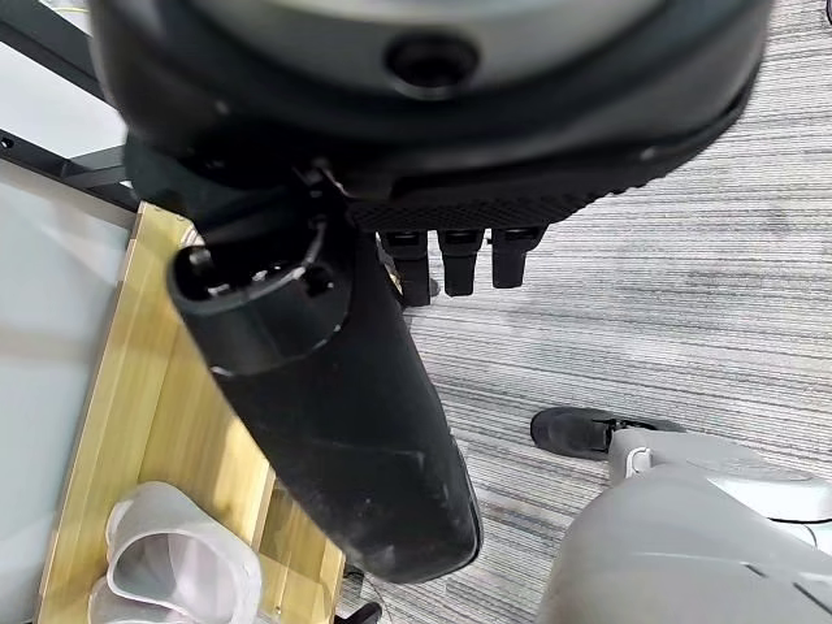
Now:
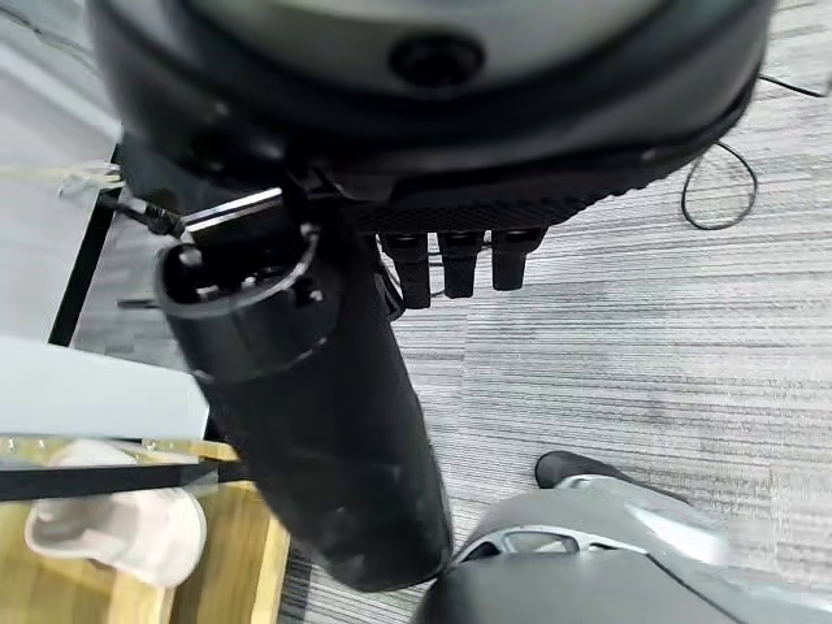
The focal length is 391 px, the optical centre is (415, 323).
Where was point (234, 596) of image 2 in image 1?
hidden
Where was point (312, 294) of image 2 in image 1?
on the gripper
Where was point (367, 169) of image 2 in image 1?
on the gripper
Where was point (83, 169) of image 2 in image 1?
hidden
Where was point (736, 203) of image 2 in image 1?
out of view
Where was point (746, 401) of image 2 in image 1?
out of view
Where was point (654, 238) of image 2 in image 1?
[800, 47]
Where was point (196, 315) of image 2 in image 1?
on the gripper
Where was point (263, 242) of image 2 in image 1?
on the gripper
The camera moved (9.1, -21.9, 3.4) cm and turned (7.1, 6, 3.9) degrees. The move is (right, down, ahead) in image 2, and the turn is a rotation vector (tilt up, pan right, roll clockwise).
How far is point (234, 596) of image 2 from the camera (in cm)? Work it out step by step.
In image 1: hidden, so can't triangulate
Depth: about 54.9 cm
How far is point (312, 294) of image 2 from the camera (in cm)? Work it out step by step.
In image 1: it moves with the camera, so can't triangulate
Depth: about 6.3 cm
